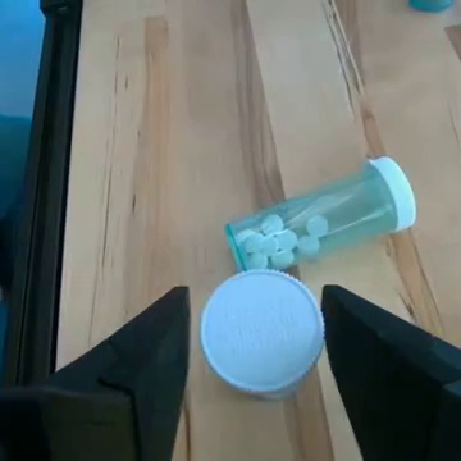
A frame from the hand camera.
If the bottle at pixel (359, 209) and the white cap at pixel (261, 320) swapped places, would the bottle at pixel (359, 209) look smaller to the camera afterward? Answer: No.
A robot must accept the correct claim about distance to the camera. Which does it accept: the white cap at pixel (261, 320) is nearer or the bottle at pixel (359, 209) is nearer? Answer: The white cap is nearer.
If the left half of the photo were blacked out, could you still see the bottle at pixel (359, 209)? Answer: Yes.
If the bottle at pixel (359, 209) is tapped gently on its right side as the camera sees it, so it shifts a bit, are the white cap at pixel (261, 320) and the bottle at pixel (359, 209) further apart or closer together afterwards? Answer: Closer together.
